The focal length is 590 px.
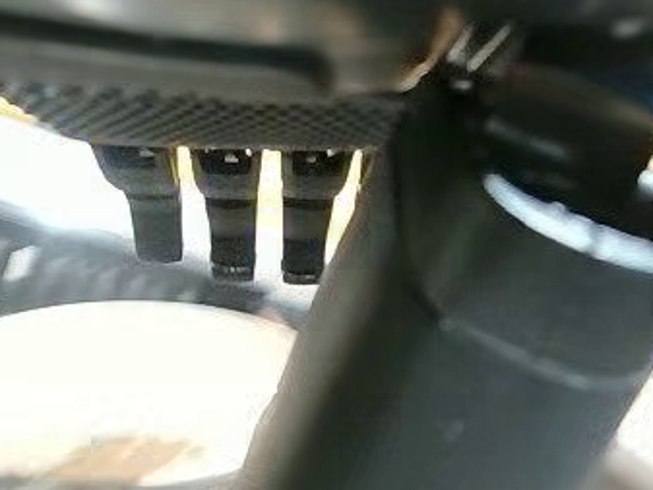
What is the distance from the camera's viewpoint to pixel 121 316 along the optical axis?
12.61 inches

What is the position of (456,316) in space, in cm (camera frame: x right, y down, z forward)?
(1.2, 0.7, 5.3)

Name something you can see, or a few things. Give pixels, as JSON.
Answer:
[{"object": "plate", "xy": [74, 409]}]

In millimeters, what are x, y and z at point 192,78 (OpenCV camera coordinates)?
(-14, -17, 62)

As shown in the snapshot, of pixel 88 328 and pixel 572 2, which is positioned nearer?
pixel 572 2

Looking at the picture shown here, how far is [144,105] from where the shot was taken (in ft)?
0.232

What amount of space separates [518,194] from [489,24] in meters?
0.016

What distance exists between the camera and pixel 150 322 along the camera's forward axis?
0.326 meters

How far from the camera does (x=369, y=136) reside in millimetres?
79

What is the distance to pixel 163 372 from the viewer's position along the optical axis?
29.6 centimetres

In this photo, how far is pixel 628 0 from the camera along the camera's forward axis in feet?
0.179

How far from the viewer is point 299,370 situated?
2.62 inches

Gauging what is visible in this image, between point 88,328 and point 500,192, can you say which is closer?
point 500,192

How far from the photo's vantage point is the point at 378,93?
0.065m

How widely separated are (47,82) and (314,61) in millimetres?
29

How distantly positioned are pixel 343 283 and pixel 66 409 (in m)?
0.235

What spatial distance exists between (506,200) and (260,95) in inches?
1.16
